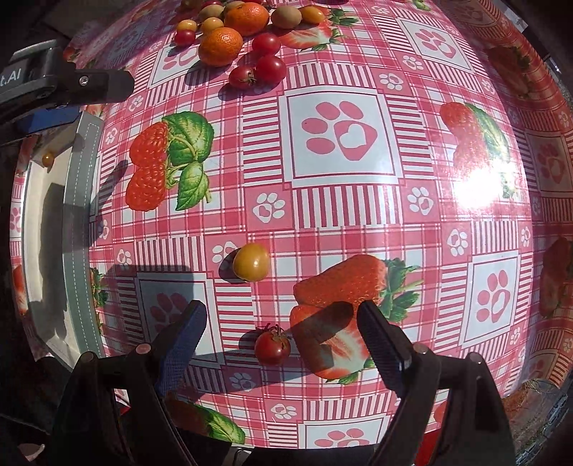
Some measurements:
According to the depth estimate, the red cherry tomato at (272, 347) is 11.7 centimetres from the camera.
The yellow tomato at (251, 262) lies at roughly 11.7 centimetres from the camera.
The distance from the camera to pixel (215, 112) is 13.6 centimetres.
